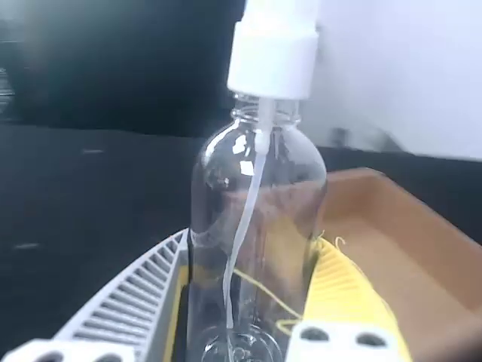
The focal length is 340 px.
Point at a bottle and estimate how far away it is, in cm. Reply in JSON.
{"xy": [258, 190], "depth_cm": 9.3}
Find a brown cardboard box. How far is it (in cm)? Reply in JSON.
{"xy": [420, 263], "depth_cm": 29.0}
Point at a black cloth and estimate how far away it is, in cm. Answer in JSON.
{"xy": [91, 197], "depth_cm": 32.6}
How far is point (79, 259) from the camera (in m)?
0.265
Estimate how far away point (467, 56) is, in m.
0.895
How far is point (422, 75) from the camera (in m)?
1.071
